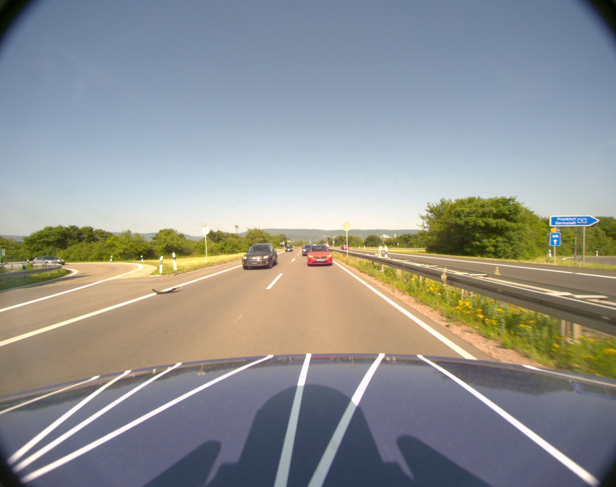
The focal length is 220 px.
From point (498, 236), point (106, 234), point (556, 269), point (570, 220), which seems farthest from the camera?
point (106, 234)

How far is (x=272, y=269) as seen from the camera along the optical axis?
48.3ft

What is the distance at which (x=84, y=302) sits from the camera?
23.7ft

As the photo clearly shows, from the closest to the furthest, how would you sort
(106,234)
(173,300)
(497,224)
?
(173,300), (497,224), (106,234)

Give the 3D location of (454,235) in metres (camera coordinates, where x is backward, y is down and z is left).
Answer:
(-29.16, -1.39, -19.61)

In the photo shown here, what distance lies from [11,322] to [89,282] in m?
9.09

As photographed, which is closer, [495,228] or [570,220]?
[570,220]

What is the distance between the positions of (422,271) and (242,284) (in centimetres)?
701

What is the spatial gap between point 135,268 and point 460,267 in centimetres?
2839

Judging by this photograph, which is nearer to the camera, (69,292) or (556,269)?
(69,292)

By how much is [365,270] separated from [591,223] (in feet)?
55.9

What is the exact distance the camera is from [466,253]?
26.5 meters

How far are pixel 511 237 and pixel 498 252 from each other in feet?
6.34

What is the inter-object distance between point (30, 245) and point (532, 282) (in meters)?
89.6

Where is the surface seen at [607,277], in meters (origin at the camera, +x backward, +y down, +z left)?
(-9.72, 1.44, -13.40)

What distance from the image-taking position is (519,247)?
73.4 feet

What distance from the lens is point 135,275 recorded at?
1476 centimetres

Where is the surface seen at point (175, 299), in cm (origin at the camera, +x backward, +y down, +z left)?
(-699, 174, 434)

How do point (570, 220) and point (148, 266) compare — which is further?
point (148, 266)

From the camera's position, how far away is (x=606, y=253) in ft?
145

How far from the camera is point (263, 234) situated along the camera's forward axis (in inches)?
2874

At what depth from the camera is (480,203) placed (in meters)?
24.5

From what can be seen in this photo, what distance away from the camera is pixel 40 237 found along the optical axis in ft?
175
